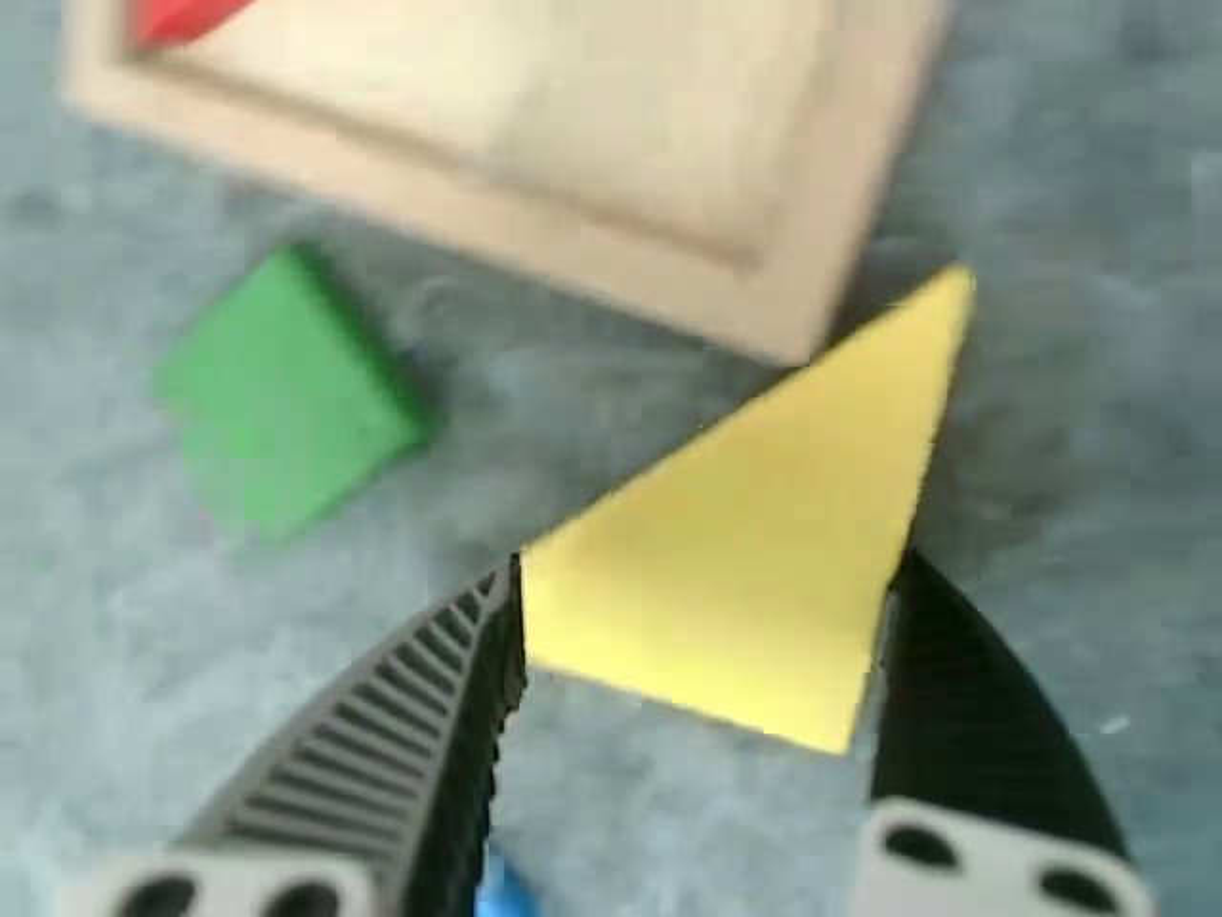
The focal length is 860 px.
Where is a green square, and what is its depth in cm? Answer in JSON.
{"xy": [287, 392], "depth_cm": 15.8}
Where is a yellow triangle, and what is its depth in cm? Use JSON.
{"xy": [762, 535], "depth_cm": 13.2}
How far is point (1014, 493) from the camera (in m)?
0.130
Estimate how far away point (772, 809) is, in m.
0.157
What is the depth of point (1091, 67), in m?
0.112
